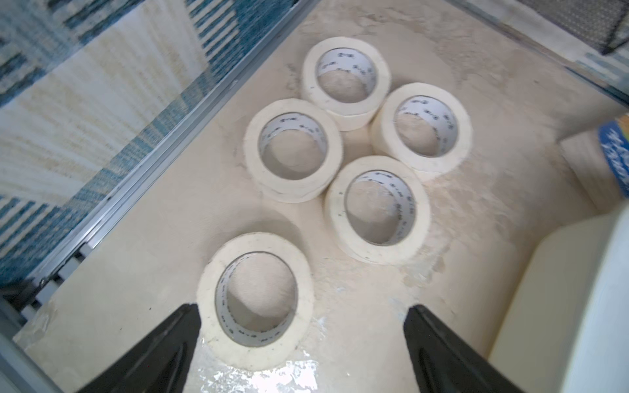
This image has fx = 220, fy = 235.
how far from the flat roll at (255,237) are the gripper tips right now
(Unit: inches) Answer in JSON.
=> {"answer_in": 5.5}
